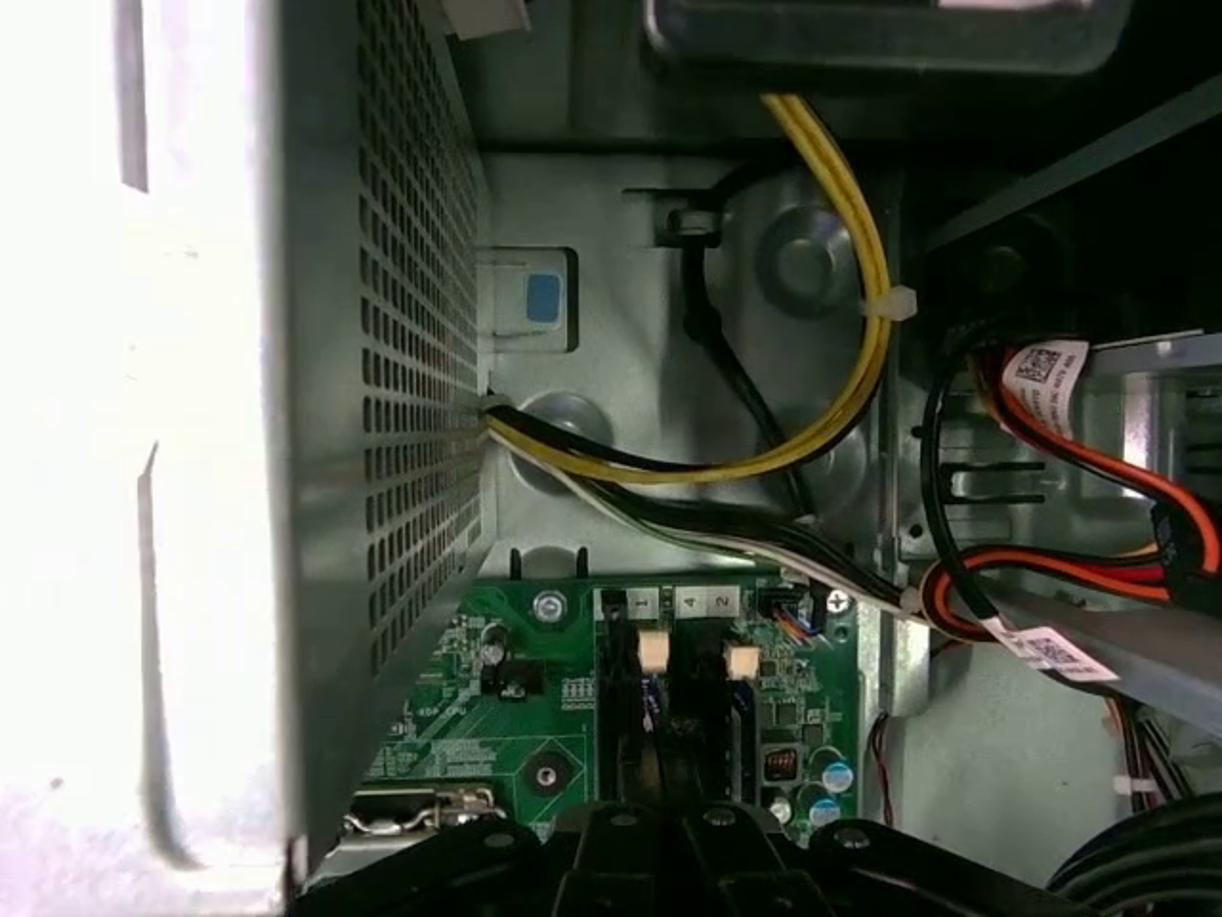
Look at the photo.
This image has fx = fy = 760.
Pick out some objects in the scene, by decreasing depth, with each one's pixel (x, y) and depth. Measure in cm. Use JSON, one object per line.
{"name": "black cable", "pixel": [703, 325], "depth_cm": 19.8}
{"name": "green motherboard", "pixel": [505, 703], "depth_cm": 19.0}
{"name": "black cable", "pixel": [541, 430], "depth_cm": 17.0}
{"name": "white cable tie", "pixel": [1127, 786], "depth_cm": 16.0}
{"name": "black cable", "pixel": [963, 579], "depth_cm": 13.6}
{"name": "white cable tie", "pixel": [898, 304], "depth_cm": 12.3}
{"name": "yellow cable", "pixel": [793, 115], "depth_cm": 11.2}

